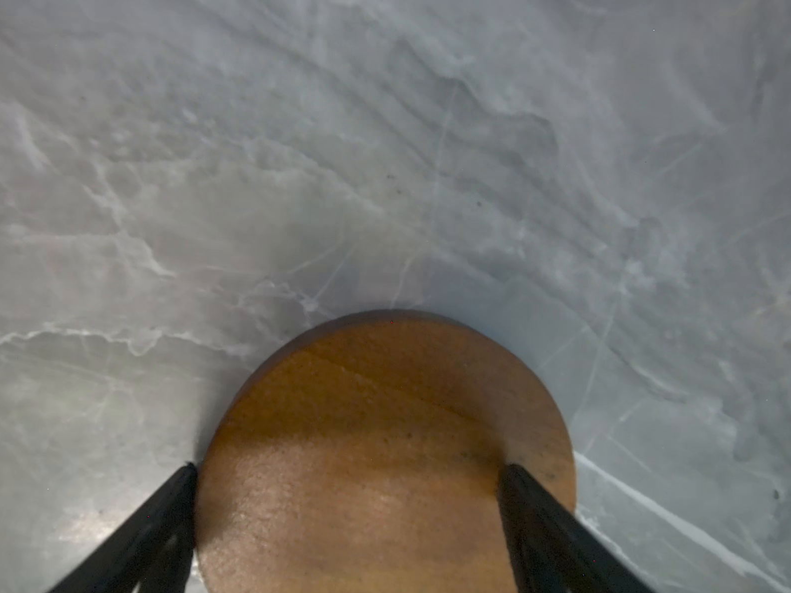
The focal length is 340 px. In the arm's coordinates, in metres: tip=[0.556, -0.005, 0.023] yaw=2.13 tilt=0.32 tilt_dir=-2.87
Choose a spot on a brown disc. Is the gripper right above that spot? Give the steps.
Brown disc: at (380, 416)
Where the gripper would land: (352, 483)
Gap right in the picture ≈ 0.007 m
Gap up in the picture ≈ 0.020 m
Picture right, in the arm's axes = (cos(yaw), sin(yaw)) = (cos(2.13), sin(2.13)) = (-0.531, 0.848)
Picture up, in the arm's axes = (-sin(yaw), cos(yaw)) = (-0.848, -0.531)
Move = gap right × picture right + gap up × picture up = 0.007 × (-0.531, 0.848) + 0.020 × (-0.848, -0.531) = (-0.021, -0.005) m
New position = tip + move = (0.556, -0.005) + (-0.021, -0.005) = (0.535, -0.010) m
Length of the move = √((-0.021)² + (-0.005)²) = 0.022 m
Lined up (within 0.02 m)? 0.022 ≥ 0.02, so no
